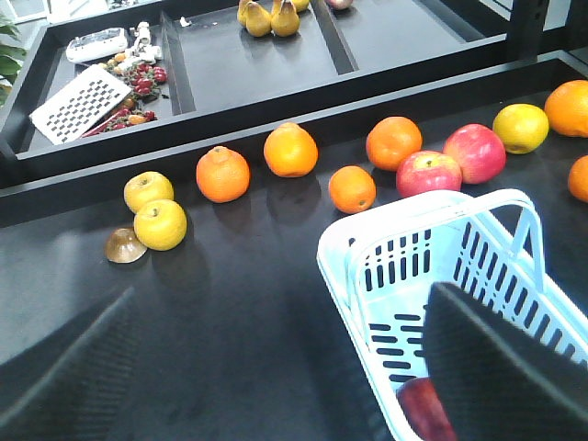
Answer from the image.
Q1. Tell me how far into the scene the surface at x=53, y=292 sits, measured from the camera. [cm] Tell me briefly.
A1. The surface at x=53, y=292 has a depth from the camera of 70.9 cm.

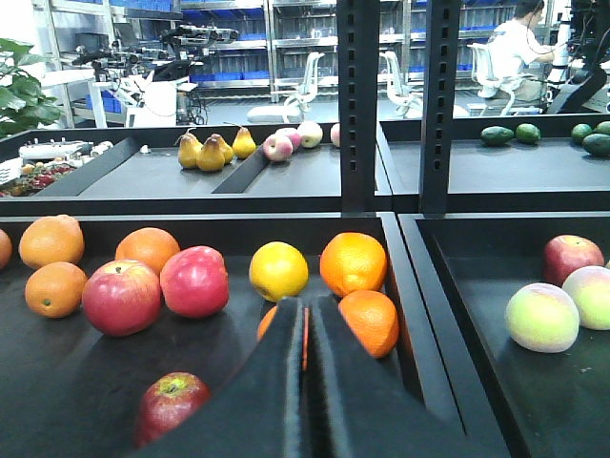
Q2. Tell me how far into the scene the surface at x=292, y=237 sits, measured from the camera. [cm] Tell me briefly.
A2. The surface at x=292, y=237 has a depth from the camera of 78.9 cm.

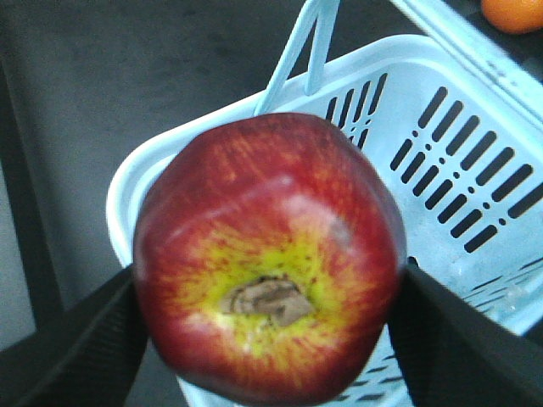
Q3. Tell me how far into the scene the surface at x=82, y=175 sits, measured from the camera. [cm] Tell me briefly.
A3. The surface at x=82, y=175 has a depth from the camera of 44.4 cm.

